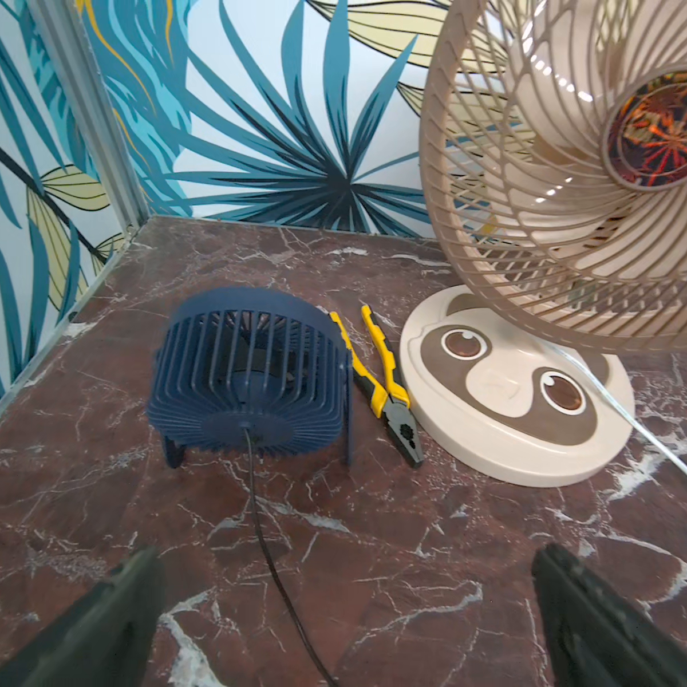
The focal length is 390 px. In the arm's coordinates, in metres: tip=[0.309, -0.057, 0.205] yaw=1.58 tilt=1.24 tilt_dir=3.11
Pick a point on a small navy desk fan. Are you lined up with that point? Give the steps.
Small navy desk fan: at (254, 363)
Where the gripper would land if lowered vertically: (320, 665)
Offset right in the picture ≈ -0.048 m
Offset up in the picture ≈ 0.119 m
Picture right, in the arm's axes = (cos(yaw), sin(yaw)) = (cos(1.58), sin(1.58)) = (-0.009, 1.000)
Picture up, in the arm's axes = (-sin(yaw), cos(yaw)) = (-1.000, -0.009)
Move = offset right · picture right + offset up · picture up = -0.048 · (-0.009, 1.000) + 0.119 · (-1.000, -0.009) = (-0.119, -0.049) m
New position = tip + move = (0.309, -0.057) + (-0.119, -0.049) = (0.190, -0.106) m
Distance to move = √((-0.119)² + (-0.049)²) = 0.129 m
Lined up (within 0.02 m)? 0.129 ≥ 0.02, so no
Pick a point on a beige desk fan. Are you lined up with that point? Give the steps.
Beige desk fan: at (659, 149)
Where the gripper would land if lowered vertically: (320, 665)
Offset right in the picture ≈ 0.142 m
Offset up in the picture ≈ 0.154 m
Picture right, in the arm's axes = (cos(yaw), sin(yaw)) = (cos(1.58), sin(1.58)) = (-0.009, 1.000)
Picture up, in the arm's axes = (-sin(yaw), cos(yaw)) = (-1.000, -0.009)
Move = offset right · picture right + offset up · picture up = 0.142 · (-0.009, 1.000) + 0.154 · (-1.000, -0.009) = (-0.155, 0.141) m
New position = tip + move = (0.309, -0.057) + (-0.155, 0.141) = (0.154, 0.084) m
Distance to move = √((-0.155)² + 0.141²) = 0.210 m
Lined up (within 0.02 m)? 0.210 ≥ 0.02, so no
